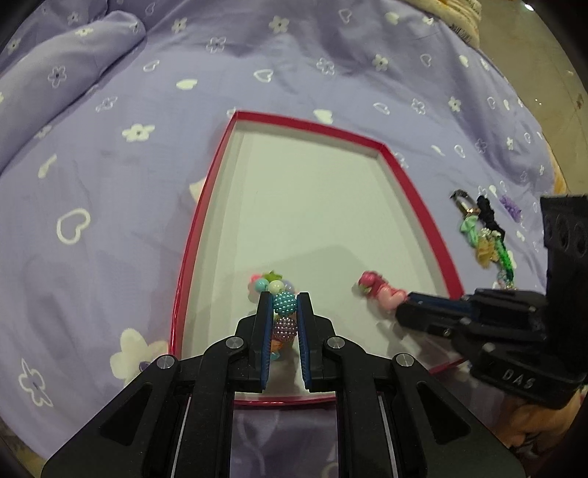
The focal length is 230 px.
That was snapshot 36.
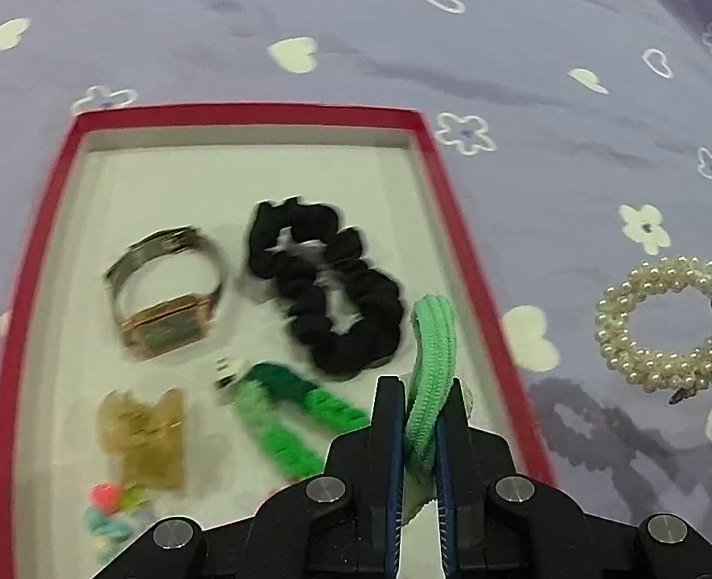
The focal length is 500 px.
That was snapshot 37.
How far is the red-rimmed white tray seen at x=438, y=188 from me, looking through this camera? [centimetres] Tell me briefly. The red-rimmed white tray seen at x=438, y=188 sits about 26.6 cm away.
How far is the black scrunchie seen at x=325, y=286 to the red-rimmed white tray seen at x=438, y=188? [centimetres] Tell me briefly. Best guess: 8.5 cm.
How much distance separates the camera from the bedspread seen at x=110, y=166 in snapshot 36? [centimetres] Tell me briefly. The camera is 18.1 cm from the bedspread seen at x=110, y=166 in snapshot 36.
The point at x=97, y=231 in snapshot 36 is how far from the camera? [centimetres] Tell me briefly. 14.1 cm.
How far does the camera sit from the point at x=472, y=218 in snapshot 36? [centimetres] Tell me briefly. The point at x=472, y=218 in snapshot 36 sits about 24.8 cm away.
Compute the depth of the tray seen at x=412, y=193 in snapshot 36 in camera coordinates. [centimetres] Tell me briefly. Around 22.7 cm.
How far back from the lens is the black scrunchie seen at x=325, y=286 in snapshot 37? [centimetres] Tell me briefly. About 23.9 cm.
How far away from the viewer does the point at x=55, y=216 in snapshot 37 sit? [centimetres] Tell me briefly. Close to 22.2 cm.
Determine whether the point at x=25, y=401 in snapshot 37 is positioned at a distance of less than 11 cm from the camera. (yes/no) No
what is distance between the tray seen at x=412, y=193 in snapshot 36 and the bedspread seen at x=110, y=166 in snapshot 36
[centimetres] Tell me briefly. They're about 33.7 cm apart.
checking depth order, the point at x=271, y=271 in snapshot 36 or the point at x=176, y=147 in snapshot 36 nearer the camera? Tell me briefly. the point at x=271, y=271 in snapshot 36
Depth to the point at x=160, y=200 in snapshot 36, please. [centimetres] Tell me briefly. 17.4 cm, roughly.
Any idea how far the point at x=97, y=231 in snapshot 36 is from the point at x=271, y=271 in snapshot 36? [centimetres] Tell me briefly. 14.8 cm or so.
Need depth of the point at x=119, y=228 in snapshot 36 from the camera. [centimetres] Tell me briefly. Roughly 14.9 cm.
